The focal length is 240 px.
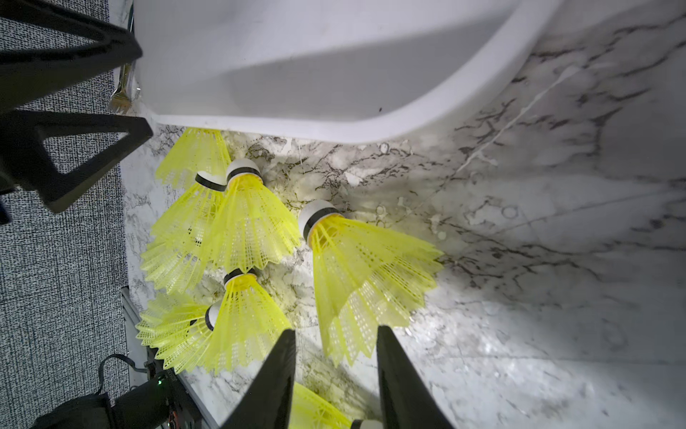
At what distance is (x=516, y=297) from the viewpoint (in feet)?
0.33

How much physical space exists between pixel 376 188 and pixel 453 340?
0.08 m

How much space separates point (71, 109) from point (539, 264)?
744 millimetres

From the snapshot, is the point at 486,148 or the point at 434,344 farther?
the point at 434,344

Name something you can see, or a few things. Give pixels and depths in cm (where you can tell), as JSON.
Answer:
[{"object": "shuttlecocks", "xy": [363, 267]}, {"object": "table", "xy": [556, 297], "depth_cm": 9.3}]

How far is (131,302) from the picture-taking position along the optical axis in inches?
20.96

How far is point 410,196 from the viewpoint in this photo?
12.6 cm

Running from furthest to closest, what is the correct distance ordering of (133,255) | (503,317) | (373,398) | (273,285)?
(133,255)
(273,285)
(373,398)
(503,317)

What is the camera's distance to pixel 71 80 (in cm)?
11.2

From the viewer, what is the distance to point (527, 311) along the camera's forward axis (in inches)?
3.91

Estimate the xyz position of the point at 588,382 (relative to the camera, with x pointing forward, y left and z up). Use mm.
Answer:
(90, -95, -61)

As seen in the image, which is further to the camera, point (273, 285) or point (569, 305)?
point (273, 285)

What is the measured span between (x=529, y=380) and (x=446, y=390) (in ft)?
0.12

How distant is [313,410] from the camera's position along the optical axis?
16.1cm

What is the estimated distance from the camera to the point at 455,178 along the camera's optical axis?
112 millimetres

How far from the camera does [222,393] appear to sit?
28.2 cm

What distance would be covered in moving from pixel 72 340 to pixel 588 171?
853 mm

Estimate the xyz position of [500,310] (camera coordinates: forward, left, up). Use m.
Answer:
(0.105, -0.073, -0.042)
